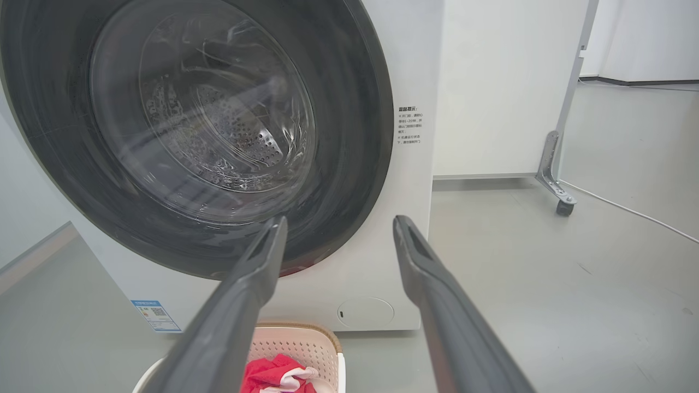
How far does the surface at (353, 374) lie from the point of view of this shot (m)? Leave out the unit. 0.541
What is the depth value of the surface at (116, 46) (m)? Leave out the unit. 0.315
Estimate depth: the surface at (217, 256). Answer in m. Leave out the unit. 0.432
Estimate the distance that separates the surface at (116, 46) and the surface at (353, 374). Answer in m. Leave out the unit. 0.644
I need the actual distance from the surface at (217, 256) to the surface at (68, 105), not the on-screen one. Answer in m. Leave out the unit. 0.277
Which is the more distant of the surface at (617, 302) and the surface at (119, 186)? surface at (617, 302)
